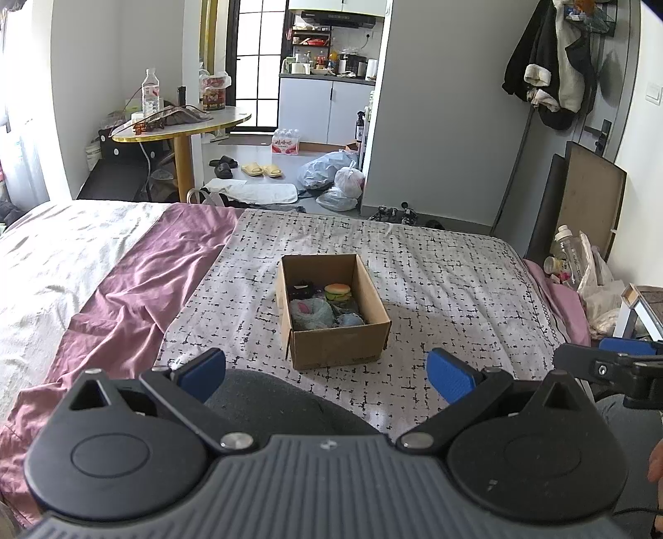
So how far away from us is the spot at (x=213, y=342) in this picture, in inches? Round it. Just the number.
20
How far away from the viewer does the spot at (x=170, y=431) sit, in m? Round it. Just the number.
0.06
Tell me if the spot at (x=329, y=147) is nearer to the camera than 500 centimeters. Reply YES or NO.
YES
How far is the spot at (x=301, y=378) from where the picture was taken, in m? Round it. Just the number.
0.48
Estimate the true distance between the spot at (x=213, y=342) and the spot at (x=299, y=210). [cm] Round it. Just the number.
145
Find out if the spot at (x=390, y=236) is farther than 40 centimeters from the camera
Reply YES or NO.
YES
